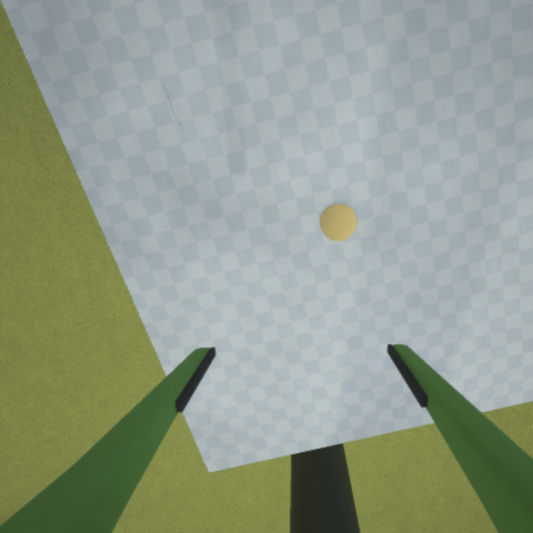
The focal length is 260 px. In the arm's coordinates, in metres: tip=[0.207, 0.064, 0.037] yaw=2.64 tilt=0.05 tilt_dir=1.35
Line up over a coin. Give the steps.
Coin: at (338, 222)
Going straight down, the gripper lands at: (299, 291)
Gap right in the image ≈ 0.026 m
Gap up in the image ≈ 0.048 m
Image right, in the arm's axes = (cos(yaw), sin(yaw)) = (cos(2.64), sin(2.64)) = (-0.877, 0.481)
Image up, in the arm's axes = (-sin(yaw), cos(yaw)) = (-0.481, -0.877)
Move = gap right · image right + gap up · image up = 0.026 · (-0.877, 0.481) + 0.048 · (-0.481, -0.877) = (-0.046, -0.030) m
Target = tip + move = (0.207, 0.064) + (-0.046, -0.030) = (0.161, 0.034) m
Distance to move = √((-0.046)² + (-0.030)²) = 0.055 m
Lined up already (within 0.02 m)? 0.055 ≥ 0.02, so no
